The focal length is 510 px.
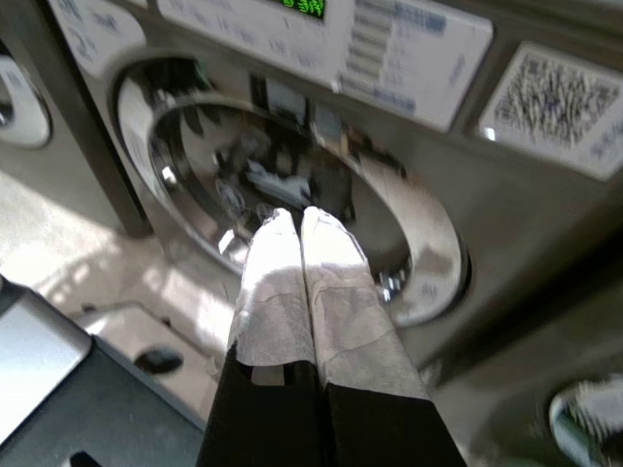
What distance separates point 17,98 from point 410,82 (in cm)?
75.0

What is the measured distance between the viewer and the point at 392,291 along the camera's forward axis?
29.12 inches

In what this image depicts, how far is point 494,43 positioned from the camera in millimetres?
339

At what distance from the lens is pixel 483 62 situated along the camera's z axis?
1.167 feet

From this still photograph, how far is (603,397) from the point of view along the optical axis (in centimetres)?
62.1

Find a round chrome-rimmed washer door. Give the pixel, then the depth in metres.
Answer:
(426,229), 0.571 metres

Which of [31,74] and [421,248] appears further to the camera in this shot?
[31,74]

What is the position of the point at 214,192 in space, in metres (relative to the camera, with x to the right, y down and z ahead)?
(-0.150, -0.063, 0.764)

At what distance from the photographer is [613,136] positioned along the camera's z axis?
365mm

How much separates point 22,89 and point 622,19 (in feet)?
2.75

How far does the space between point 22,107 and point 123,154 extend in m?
0.23

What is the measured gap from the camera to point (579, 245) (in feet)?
1.62

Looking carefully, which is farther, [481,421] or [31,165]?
[31,165]

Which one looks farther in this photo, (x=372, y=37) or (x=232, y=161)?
(x=232, y=161)

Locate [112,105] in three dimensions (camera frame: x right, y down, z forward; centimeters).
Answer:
(-28.0, -18.0, 68.9)

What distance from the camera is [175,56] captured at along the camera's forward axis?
511 mm

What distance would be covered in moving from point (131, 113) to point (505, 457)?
0.91m

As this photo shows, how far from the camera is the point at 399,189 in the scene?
534mm
